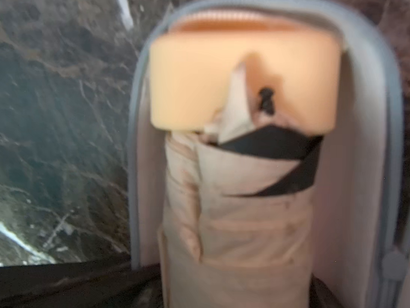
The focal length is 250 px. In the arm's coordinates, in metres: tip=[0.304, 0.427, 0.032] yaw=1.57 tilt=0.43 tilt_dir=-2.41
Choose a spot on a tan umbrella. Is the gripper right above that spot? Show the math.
Tan umbrella: at (236, 230)
Where the gripper would land: (242, 270)
Error right in the picture ≈ 0.008 m (as if seen from straight overhead; perspective puts the point's pixel left of the landing spot)
Error up in the picture ≈ 0.036 m
Picture right, in the arm's axes = (cos(yaw), sin(yaw)) = (cos(1.57), sin(1.57)) = (0.001, 1.000)
Picture up, in the arm's axes = (-sin(yaw), cos(yaw)) = (-1.000, 0.001)
Move = error right · picture right + error up · picture up = 0.008 · (0.001, 1.000) + 0.036 · (-1.000, 0.001) = (-0.036, 0.008) m
Target = tip + move = (0.304, 0.427) + (-0.036, 0.008) = (0.268, 0.435) m
Length of the move = √((-0.036)² + 0.008²) = 0.037 m
Lined up (within 0.02 m)? 0.037 ≥ 0.02, so no
